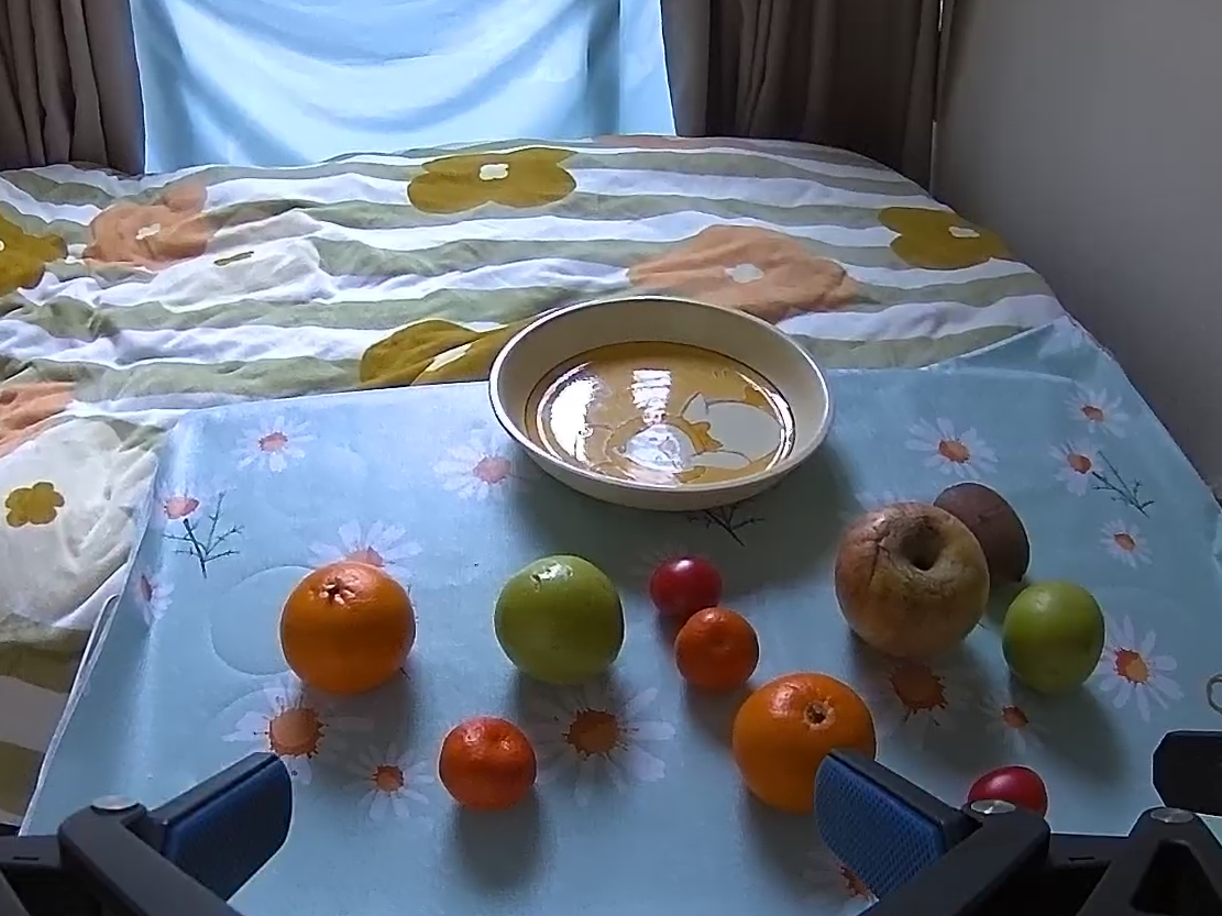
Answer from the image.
- can you tell me if the brown fruit at column 1002, row 538 is down or up from the cream bowl at column 556, row 339 in the picture?
- down
- The cream bowl at column 556, row 339 stays where it is. Does the brown fruit at column 1002, row 538 need to be moved left or right to reach it?
- left
- which direction does the light blue daisy-print cloth at column 641, row 865 need to be dragged to reach the brown fruit at column 1002, row 538, right or left?
- right
